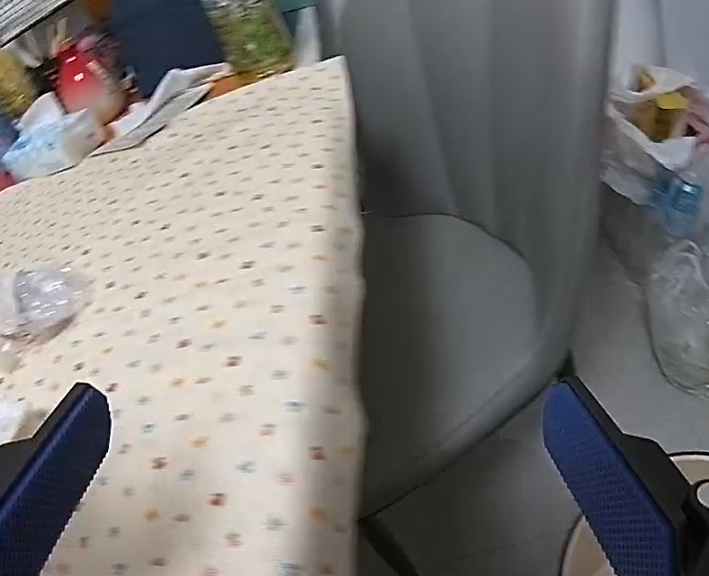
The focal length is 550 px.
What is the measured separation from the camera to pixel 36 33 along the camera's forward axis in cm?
85.3

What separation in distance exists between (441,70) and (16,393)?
63.4 cm

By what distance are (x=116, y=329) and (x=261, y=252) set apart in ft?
0.396

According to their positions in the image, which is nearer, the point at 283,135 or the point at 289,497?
the point at 289,497

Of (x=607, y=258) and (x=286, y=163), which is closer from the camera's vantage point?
(x=286, y=163)

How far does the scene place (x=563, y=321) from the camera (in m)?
0.584

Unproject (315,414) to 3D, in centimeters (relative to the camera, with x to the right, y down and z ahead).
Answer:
(-2.0, 6.6, 28.0)

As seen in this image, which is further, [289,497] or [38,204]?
[38,204]

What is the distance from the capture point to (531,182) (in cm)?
61.7

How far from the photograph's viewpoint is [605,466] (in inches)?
3.43

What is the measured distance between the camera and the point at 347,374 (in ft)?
1.052

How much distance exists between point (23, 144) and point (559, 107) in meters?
0.693

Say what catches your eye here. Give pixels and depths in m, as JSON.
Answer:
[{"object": "grey chair", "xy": [485, 151], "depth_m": 0.711}]

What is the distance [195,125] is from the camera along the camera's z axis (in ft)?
2.004

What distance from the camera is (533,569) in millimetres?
809

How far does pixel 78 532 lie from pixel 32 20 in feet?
3.232

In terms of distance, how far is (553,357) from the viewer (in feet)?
2.013

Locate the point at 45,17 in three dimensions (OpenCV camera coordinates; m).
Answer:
(-0.590, -0.505, 0.833)
